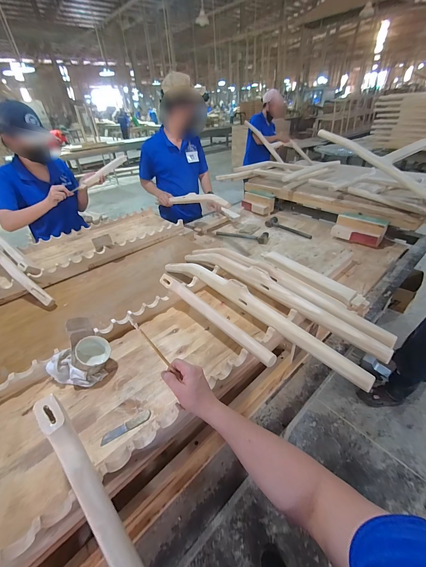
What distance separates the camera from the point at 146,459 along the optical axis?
0.459m

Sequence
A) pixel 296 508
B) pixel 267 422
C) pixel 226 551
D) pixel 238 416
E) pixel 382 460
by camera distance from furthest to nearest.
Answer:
1. pixel 382 460
2. pixel 226 551
3. pixel 267 422
4. pixel 238 416
5. pixel 296 508

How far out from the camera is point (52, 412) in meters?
0.392

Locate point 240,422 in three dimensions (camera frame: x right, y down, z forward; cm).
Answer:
(4.7, 23.7, 40.6)

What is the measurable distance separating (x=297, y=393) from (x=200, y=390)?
1.360ft

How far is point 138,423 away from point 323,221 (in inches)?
65.42

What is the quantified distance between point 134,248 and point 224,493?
3.167 feet

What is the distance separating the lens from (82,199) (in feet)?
4.471

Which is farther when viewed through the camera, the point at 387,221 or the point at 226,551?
the point at 387,221

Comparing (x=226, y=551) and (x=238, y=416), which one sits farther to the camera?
(x=226, y=551)

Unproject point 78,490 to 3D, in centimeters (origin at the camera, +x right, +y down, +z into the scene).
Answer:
(-19.6, 30.1, 34.7)

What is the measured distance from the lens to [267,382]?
703mm

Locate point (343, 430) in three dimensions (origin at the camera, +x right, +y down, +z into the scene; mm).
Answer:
(699, 792, 1279)

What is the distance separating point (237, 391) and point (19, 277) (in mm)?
868

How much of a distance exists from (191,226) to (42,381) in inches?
49.46

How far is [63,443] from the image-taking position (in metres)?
0.375

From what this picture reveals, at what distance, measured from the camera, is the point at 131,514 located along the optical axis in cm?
46.8

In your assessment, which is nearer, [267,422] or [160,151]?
[267,422]

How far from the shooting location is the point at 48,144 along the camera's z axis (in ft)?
3.929

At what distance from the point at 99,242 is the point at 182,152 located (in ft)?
2.891

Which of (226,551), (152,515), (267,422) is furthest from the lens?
(226,551)

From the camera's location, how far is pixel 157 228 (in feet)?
3.876

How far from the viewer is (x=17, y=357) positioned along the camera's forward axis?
2.240ft
